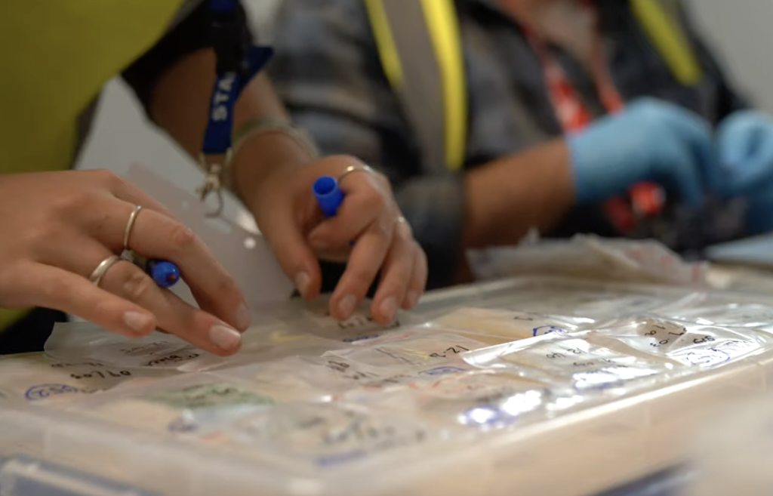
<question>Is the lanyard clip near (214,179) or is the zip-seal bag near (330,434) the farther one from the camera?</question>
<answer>Looking at the lanyard clip near (214,179) and the zip-seal bag near (330,434), the one further back is the lanyard clip.</answer>
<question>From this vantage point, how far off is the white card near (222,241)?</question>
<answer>From the viewpoint of this photo, the white card near (222,241) is 80.1 centimeters away.</answer>
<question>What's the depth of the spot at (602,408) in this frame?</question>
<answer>The spot at (602,408) lies at roughly 54.2 centimeters from the camera.</answer>
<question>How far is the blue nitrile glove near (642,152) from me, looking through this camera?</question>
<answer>The range from the camera to the blue nitrile glove near (642,152) is 117.6 centimeters.</answer>
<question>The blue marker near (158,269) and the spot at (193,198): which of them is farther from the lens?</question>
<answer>Of the pair the blue marker near (158,269) and the spot at (193,198), the one farther out is the spot at (193,198).</answer>
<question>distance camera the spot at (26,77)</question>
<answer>The estimated depth of the spot at (26,77) from the camera is 77.4 centimeters.</answer>
